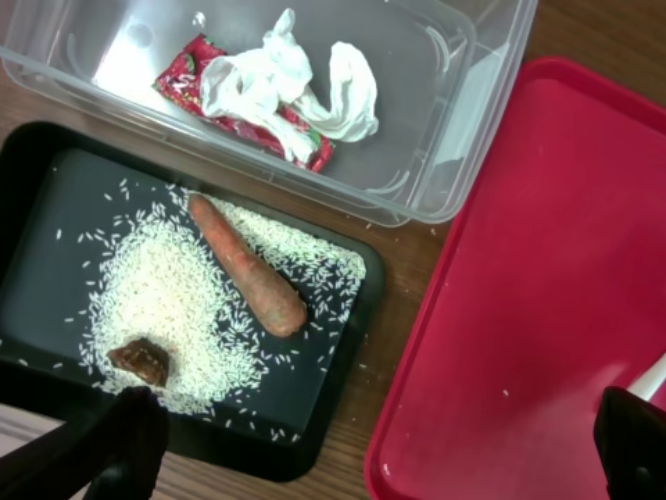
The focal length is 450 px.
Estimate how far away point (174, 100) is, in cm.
32.7
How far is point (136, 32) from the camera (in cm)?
33.4
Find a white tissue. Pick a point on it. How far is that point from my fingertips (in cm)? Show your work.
Where the fingertips would meet: at (376, 411), depth ≈ 9.5 cm
White tissue: at (255, 81), depth ≈ 31.9 cm
Ahead = object depth − fingertip depth = 31.9 − 9.5 = 22.4 cm
Right of the fingertips ≈ -8.8 cm
Down from the fingertips ≈ -15.5 cm
Total distance = √(ahead² + right² + down²) = √(22.4² + (-8.8)² + (-15.5)²) = 28.6 cm
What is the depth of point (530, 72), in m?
0.381
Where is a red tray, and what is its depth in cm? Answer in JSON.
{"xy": [619, 221], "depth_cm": 40.5}
